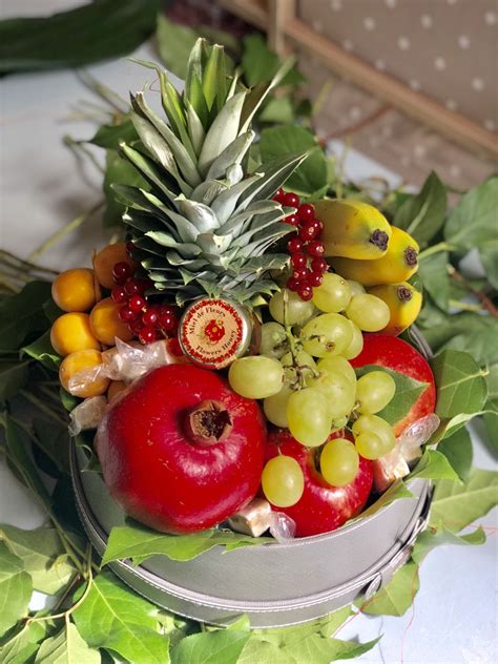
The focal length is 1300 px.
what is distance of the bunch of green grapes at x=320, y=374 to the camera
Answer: Its depth is about 0.783 m.
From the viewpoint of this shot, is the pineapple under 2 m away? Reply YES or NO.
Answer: YES
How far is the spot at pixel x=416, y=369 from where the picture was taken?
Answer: The camera is 0.839 m from the spot at pixel x=416, y=369.
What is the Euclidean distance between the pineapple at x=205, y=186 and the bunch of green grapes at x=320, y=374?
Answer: I'd say 0.132 m.
